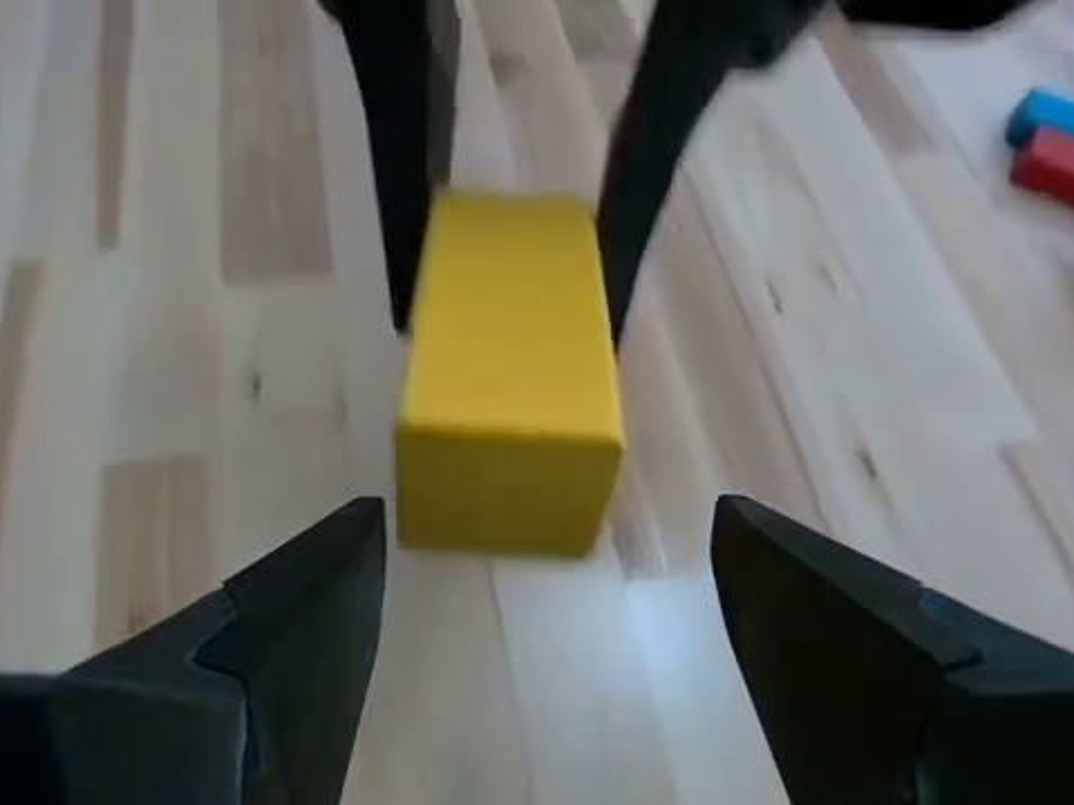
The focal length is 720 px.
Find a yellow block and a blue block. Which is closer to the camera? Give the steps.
Yellow block: pixel (509, 414), depth ~ 9.0 cm
Blue block: pixel (1046, 110), depth ~ 33.8 cm
Comparison: 9.0 < 33.8
Closer: yellow block
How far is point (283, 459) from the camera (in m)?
0.264
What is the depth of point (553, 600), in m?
0.244
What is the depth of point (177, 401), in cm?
27.4
